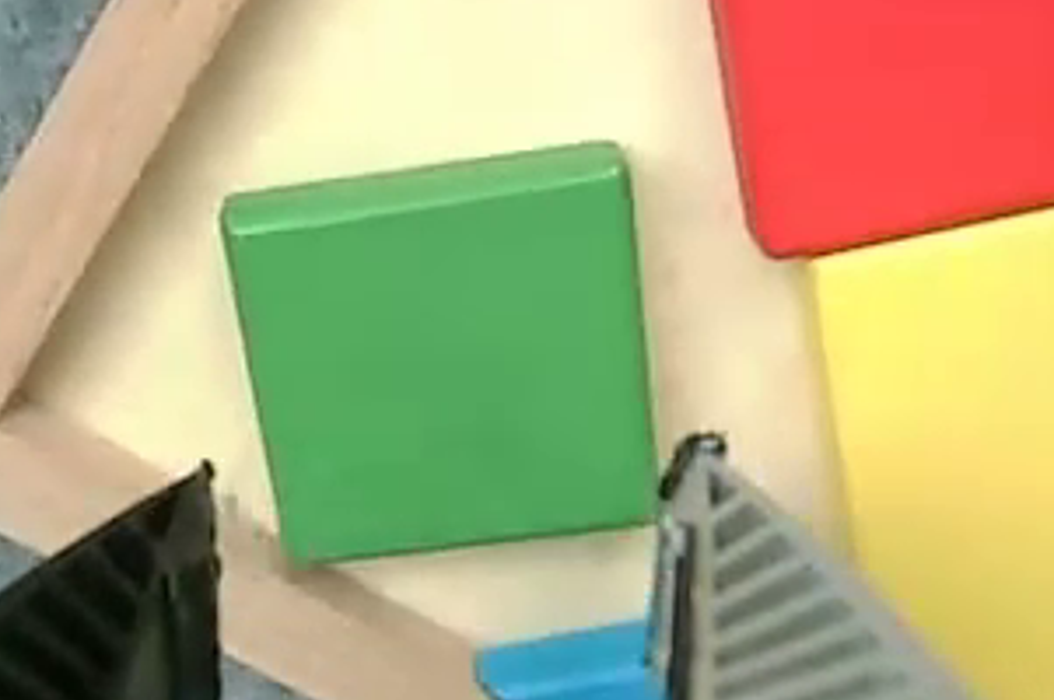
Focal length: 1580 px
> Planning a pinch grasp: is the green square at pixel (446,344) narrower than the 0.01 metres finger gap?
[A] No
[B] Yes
A
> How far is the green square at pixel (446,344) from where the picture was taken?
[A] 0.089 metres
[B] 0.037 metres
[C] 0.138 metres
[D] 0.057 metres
C
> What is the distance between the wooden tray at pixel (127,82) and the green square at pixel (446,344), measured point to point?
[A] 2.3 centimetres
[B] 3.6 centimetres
B
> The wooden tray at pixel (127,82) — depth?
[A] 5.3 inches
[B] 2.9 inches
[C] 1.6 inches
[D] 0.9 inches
A
